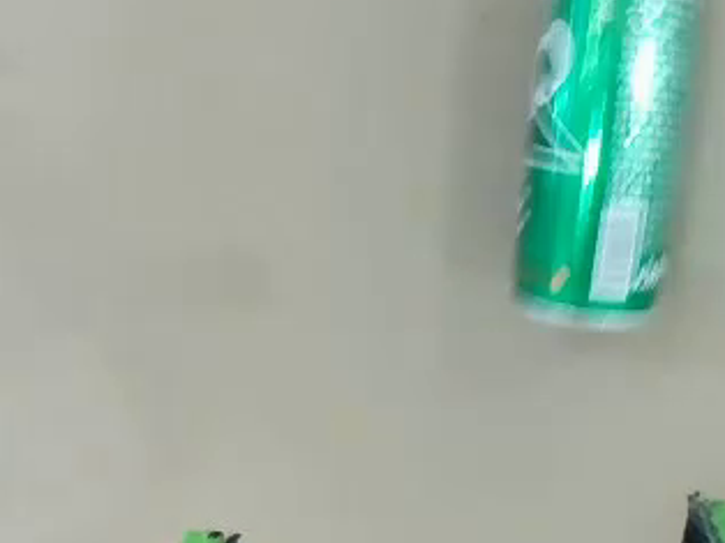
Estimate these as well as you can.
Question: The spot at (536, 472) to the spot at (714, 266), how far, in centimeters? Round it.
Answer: Best guess: 11 centimeters.

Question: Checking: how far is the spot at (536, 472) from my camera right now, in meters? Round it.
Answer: Approximately 0.33 meters.

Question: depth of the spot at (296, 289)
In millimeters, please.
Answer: 356 millimeters or so.

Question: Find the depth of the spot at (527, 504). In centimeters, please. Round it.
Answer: It's about 34 centimeters away.

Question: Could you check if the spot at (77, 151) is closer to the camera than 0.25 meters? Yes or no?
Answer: no

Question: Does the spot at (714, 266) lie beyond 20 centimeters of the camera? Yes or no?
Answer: yes

